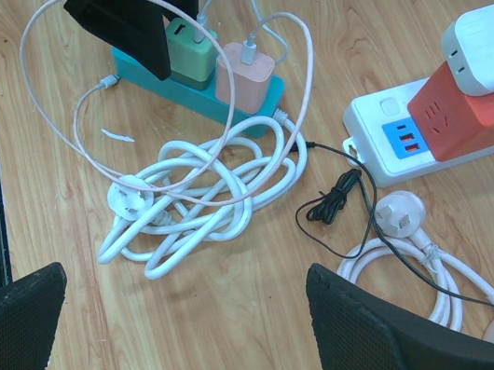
Sideways distance, fingertips to the long white power strip? -> It's 15.8 cm to the right.
What forward advance puts the fingertips level with the blue USB socket block near x=403, y=132? -> 19.4 cm or so.
Along the approach direction, how far must the gripper still advance to reach the long white power strip? -> 21.6 cm ahead.
does the tool need to go right to center on the blue USB socket block near x=403, y=132 -> yes
how far is the round plug near x=130, y=200 off the gripper centerline, left or right? -> Approximately 4.7 cm to the left.
Give the depth of the round plug near x=130, y=200 relative to the camera. -> It's roughly 30.2 cm from the lens.
